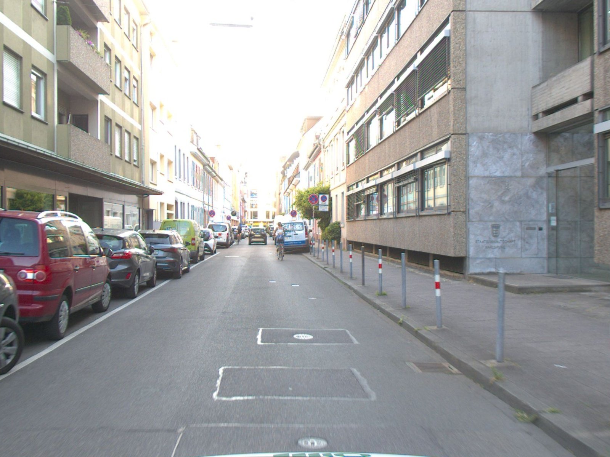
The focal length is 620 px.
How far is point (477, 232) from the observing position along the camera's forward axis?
16.0 metres

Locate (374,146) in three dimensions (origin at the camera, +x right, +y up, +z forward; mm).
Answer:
(3124, 3528, 27685)

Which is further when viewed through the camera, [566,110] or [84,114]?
[84,114]

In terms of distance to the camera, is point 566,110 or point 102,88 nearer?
point 566,110

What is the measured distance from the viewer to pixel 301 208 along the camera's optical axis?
46490 millimetres

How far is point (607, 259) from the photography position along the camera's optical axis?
12.7 metres

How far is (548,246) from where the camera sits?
16.1 meters

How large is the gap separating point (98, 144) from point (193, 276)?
652 cm

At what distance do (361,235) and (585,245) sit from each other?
636 inches

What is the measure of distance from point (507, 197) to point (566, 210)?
1.57 metres

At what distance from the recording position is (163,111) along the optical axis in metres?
39.6

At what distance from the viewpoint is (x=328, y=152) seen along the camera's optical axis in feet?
162

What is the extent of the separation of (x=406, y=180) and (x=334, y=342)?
529 inches

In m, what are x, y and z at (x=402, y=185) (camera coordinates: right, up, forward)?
(3.42, 1.45, 21.78)

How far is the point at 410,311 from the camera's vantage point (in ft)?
36.1

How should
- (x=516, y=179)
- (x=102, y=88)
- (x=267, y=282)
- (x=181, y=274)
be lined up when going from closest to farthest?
(x=516, y=179), (x=267, y=282), (x=181, y=274), (x=102, y=88)

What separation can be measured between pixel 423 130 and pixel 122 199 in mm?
15022

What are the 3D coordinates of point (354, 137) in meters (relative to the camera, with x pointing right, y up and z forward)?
(2.66, 4.72, 33.40)

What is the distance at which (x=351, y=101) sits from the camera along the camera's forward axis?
35077 millimetres

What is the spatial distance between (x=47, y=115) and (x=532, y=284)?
47.4 ft

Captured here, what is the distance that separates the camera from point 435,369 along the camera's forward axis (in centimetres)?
706

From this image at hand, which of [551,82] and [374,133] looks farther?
[374,133]

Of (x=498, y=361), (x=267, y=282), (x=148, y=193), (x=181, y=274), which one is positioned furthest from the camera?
(x=148, y=193)
